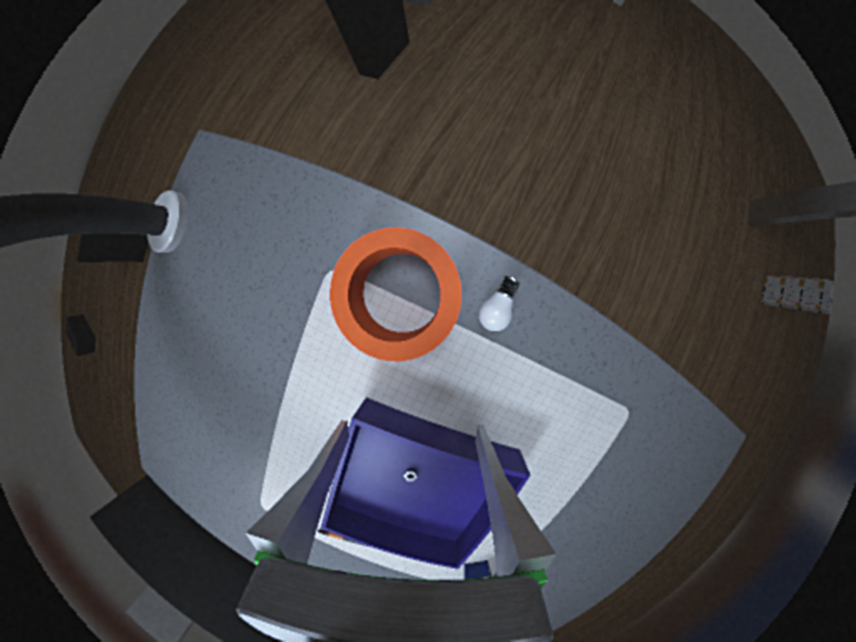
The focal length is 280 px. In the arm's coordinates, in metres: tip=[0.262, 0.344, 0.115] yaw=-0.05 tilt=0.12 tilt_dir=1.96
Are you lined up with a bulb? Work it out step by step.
Bulb: pixel (499, 306)
Going straight down, the gripper lands at: (423, 378)
Error right in the picture ≈ 0.065 m
Error up in the picture ≈ 0.076 m
Picture right, in the arm's axes = (cos(yaw), sin(yaw)) = (cos(-0.05), sin(-0.05)) = (0.999, -0.050)
Picture up, in the arm's axes = (-sin(yaw), cos(yaw)) = (0.050, 0.999)
Move = error right * picture right + error up * picture up = 0.065 * (0.999, -0.050) + 0.076 * (0.050, 0.999) = (0.069, 0.073) m
Goal = tip + move = (0.262, 0.344) + (0.069, 0.073) = (0.331, 0.417) m
Length of the move = sqrt(0.069^2 + 0.073^2) = 0.100 m
Lined up (within 0.02 m)? 0.100 >= 0.02, so no
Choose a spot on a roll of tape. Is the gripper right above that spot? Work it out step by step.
Roll of tape: pixel (353, 295)
Going straight down, the gripper lands at: (423, 378)
Error right in the picture ≈ -0.061 m
Error up in the picture ≈ 0.083 m
Picture right, in the arm's axes = (cos(yaw), sin(yaw)) = (cos(-0.05), sin(-0.05)) = (0.999, -0.050)
Picture up, in the arm's axes = (-sin(yaw), cos(yaw)) = (0.050, 0.999)
Move = error right * picture right + error up * picture up = -0.061 * (0.999, -0.050) + 0.083 * (0.050, 0.999) = (-0.057, 0.086) m
Goal = tip + move = (0.262, 0.344) + (-0.057, 0.086) = (0.205, 0.430) m
Length of the move = sqrt((-0.057)^2 + 0.086^2) = 0.103 m
Lined up (within 0.02 m)? 0.103 >= 0.02, so no
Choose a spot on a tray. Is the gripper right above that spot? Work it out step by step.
Tray: pixel (422, 505)
Going straight down, the gripper lands at: (423, 378)
Error right in the picture ≈ 0.001 m
Error up in the picture ≈ -0.172 m
Picture right, in the arm's axes = (cos(yaw), sin(yaw)) = (cos(-0.05), sin(-0.05)) = (0.999, -0.050)
Picture up, in the arm's axes = (-sin(yaw), cos(yaw)) = (0.050, 0.999)
Move = error right * picture right + error up * picture up = 0.001 * (0.999, -0.050) + (-0.172) * (0.050, 0.999) = (-0.008, -0.172) m
Goal = tip + move = (0.262, 0.344) + (-0.008, -0.172) = (0.254, 0.172) m
Length of the move = sqrt((-0.008)^2 + (-0.172)^2) = 0.172 m
Lined up (within 0.02 m)? 0.172 >= 0.02, so no
